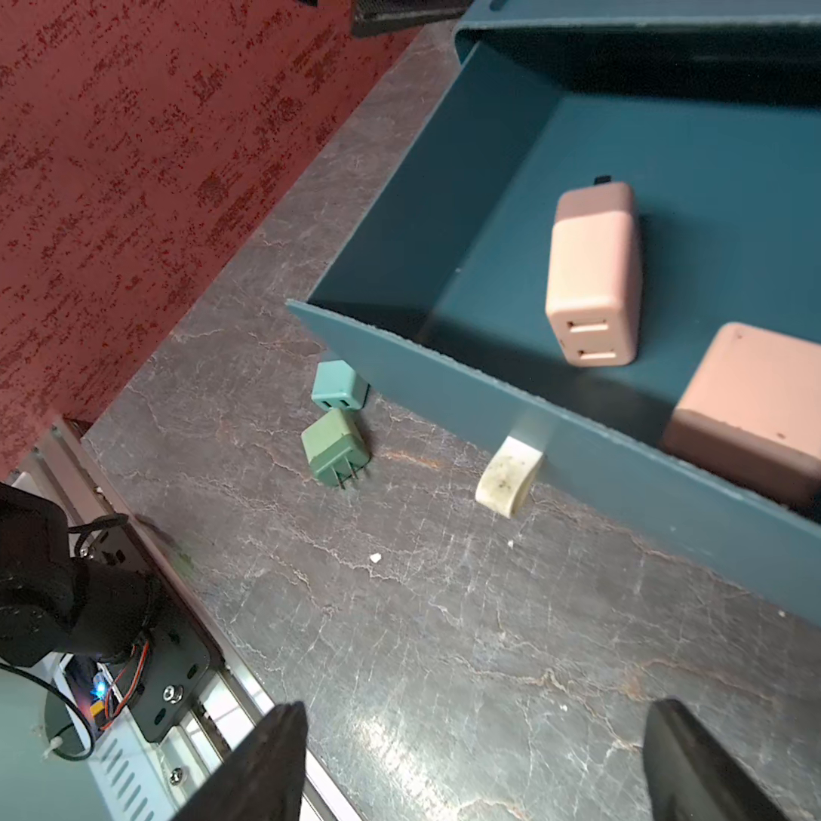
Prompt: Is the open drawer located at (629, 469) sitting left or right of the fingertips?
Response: Right.

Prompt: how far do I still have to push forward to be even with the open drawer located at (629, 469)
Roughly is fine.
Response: 4 centimetres.

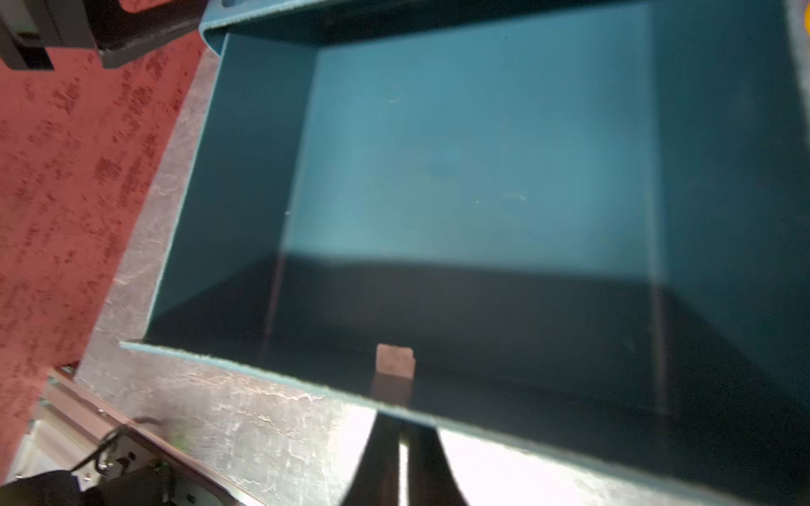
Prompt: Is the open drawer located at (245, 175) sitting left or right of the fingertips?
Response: Left.

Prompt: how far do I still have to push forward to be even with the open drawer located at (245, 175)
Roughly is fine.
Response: 7 centimetres.

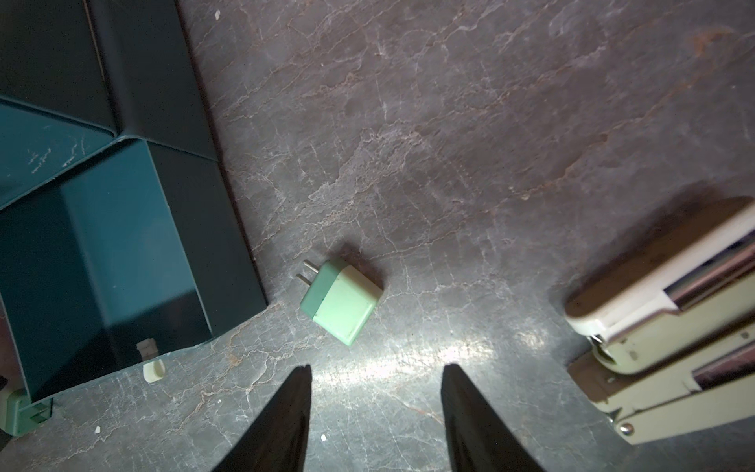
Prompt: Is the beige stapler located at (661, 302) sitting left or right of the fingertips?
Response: Right.

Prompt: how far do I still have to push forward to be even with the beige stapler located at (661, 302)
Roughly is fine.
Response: 5 centimetres.

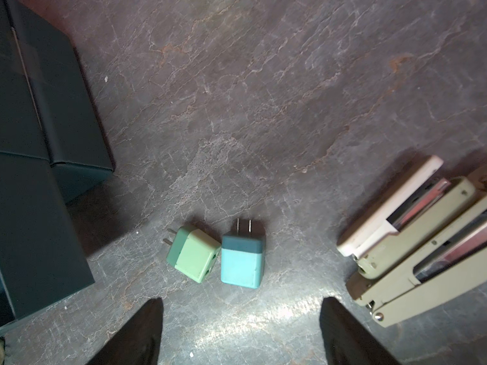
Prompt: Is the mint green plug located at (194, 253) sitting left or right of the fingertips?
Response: Left.

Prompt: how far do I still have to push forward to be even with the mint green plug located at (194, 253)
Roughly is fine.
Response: 11 centimetres.

